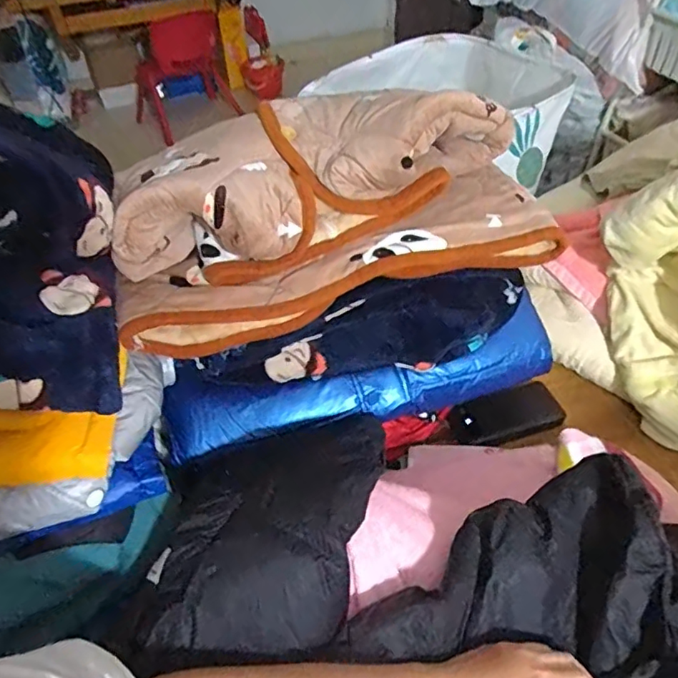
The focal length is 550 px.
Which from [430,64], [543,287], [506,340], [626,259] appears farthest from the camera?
[430,64]

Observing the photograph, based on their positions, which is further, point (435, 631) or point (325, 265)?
point (325, 265)

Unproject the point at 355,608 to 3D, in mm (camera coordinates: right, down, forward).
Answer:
(15, 234, 472)

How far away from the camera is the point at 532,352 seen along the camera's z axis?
27.16 inches

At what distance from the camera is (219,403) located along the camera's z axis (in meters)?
0.639

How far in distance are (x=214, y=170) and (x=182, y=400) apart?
11.21 inches

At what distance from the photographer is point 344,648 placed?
448 millimetres

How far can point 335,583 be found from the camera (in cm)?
44.8

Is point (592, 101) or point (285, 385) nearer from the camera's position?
point (285, 385)

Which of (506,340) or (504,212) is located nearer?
(504,212)

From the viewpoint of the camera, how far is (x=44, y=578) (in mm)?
496

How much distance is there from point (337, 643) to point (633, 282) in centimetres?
66.9

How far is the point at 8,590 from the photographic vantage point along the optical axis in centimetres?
48.5

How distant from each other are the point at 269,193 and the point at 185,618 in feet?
1.200

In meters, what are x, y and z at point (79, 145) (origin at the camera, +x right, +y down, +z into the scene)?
(-0.289, -0.215, 0.607)

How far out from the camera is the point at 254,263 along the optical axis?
0.533m

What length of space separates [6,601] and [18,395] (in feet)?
0.766

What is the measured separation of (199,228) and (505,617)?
46.1 cm

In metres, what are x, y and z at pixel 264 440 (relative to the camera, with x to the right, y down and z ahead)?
(-0.085, 0.117, 0.625)

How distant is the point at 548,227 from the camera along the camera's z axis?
0.600m

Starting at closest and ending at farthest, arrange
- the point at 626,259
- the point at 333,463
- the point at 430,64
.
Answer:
the point at 333,463
the point at 626,259
the point at 430,64

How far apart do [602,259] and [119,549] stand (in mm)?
799

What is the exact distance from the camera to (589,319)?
2.747 ft
